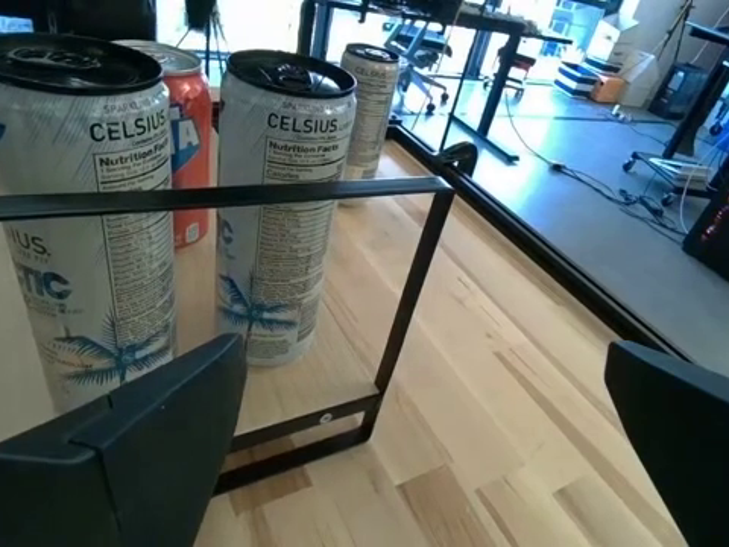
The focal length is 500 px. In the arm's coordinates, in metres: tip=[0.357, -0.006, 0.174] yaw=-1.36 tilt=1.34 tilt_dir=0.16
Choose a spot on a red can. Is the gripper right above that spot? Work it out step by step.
Red can: pixel (186, 81)
Spot straight below the gripper: below the image
Offset right in the image ≈ -0.128 m
Offset up in the image ≈ 0.216 m
Image right, in the arm's axes = (cos(yaw), sin(yaw)) = (cos(-1.36), sin(-1.36)) = (0.209, -0.978)
Image up, in the arm's axes = (-sin(yaw), cos(yaw)) = (0.978, 0.209)
Move = offset right · image right + offset up · image up = -0.128 · (0.209, -0.978) + 0.216 · (0.978, 0.209) = (0.184, 0.170) m
Target = tip + move = (0.357, -0.006) + (0.184, 0.170) = (0.541, 0.164) m
Distance to move = √(0.184² + 0.170²) = 0.251 m
Lined up (within 0.02 m)? 0.251 ≥ 0.02, so no
